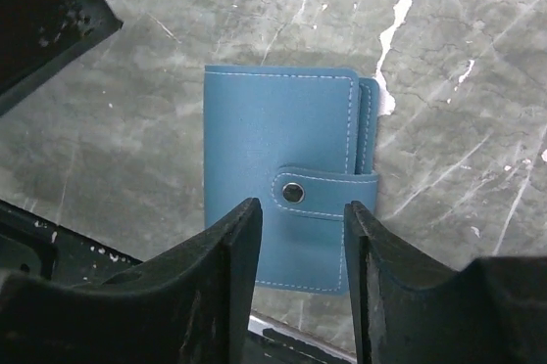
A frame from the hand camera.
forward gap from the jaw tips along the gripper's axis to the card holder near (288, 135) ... 0.030m
